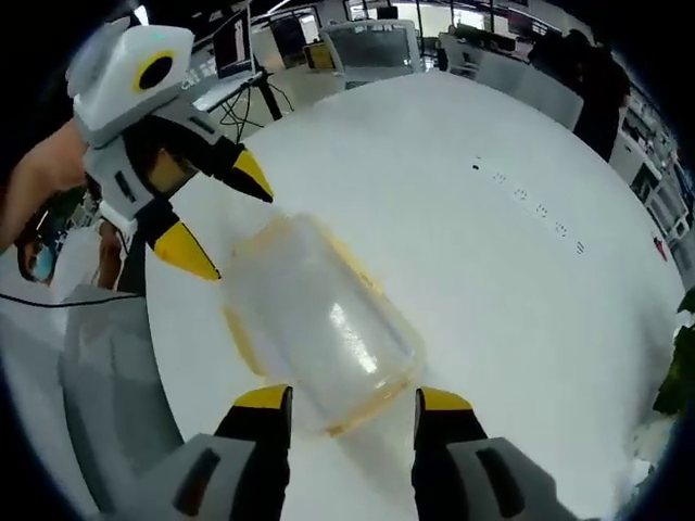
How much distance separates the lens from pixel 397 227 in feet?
0.886

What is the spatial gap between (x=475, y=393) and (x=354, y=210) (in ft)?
0.852

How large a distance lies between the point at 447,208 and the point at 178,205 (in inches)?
22.08

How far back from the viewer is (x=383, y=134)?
374 millimetres

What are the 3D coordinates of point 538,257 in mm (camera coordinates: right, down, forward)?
(242, -25, 218)

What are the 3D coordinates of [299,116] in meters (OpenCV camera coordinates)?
(-0.132, -0.426, 0.484)

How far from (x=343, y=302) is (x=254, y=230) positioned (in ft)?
0.587

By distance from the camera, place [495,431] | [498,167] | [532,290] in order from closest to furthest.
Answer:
[495,431] < [532,290] < [498,167]

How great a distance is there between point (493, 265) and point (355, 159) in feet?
0.885

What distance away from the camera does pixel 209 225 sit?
1.130ft

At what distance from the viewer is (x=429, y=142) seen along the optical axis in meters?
0.343

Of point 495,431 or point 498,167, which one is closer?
point 495,431

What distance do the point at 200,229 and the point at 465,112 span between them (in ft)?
2.105

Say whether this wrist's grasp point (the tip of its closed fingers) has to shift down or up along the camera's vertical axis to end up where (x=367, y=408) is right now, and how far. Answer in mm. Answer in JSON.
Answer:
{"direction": "down", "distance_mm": 68}

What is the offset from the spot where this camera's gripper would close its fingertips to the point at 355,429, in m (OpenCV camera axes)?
(-0.005, 0.088, 0.053)

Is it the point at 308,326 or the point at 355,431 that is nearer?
the point at 355,431

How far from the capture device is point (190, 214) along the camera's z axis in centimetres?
37.8

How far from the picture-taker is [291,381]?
211 mm

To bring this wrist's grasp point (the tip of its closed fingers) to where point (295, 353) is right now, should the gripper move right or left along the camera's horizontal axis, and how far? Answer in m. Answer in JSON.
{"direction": "left", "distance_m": 0.067}

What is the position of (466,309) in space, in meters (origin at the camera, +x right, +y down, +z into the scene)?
(0.121, 0.034, 0.212)

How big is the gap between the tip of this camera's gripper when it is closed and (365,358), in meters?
0.086

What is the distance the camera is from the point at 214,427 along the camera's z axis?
0.639 feet

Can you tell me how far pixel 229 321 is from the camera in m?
0.253

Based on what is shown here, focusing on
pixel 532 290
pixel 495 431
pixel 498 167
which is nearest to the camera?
pixel 495 431

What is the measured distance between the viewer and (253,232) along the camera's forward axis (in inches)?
12.17

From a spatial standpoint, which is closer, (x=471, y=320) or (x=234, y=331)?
(x=471, y=320)

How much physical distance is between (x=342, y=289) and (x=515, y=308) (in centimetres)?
19.5
